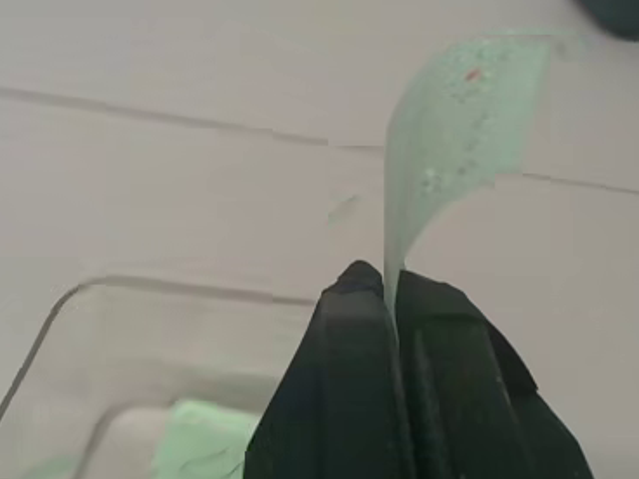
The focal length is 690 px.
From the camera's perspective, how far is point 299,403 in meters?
0.070

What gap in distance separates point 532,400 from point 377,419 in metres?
0.017

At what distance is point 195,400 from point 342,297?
0.159 metres

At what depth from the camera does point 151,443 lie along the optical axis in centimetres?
21.8

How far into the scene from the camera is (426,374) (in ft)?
0.227

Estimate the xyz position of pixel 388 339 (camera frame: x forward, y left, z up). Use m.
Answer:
(0.075, -0.007, -0.011)

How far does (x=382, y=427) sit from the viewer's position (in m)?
0.063

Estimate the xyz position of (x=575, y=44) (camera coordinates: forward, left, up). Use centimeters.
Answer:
(44.4, -16.7, 12.8)

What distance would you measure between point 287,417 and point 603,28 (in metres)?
0.469

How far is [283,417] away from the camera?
0.069 m

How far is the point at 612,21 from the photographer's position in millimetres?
455

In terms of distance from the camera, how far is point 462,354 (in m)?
0.071

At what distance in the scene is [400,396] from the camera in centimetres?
6.8

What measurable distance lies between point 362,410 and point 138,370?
19.0cm

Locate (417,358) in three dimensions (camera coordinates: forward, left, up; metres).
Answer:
(0.071, -0.010, -0.012)

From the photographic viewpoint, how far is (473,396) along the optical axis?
66 mm
